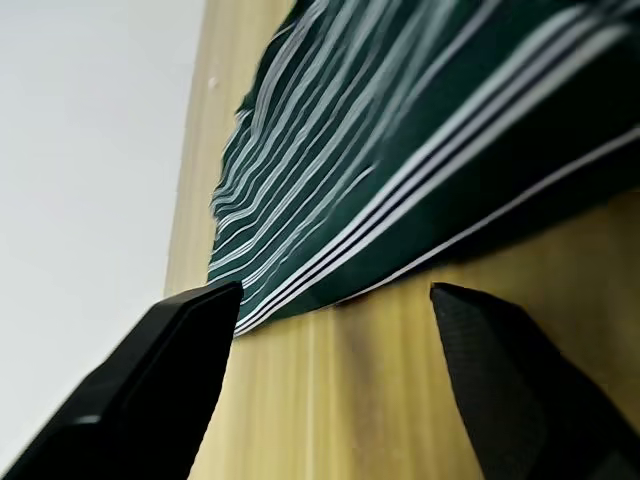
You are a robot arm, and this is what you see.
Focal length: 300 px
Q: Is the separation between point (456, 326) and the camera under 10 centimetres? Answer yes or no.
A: yes
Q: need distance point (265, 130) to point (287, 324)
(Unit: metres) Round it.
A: 0.15 metres
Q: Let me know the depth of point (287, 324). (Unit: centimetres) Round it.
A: 18 centimetres
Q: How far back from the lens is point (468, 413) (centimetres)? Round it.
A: 8 centimetres
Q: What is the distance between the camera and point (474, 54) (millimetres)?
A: 93 millimetres
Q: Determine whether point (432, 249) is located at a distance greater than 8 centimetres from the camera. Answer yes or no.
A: yes
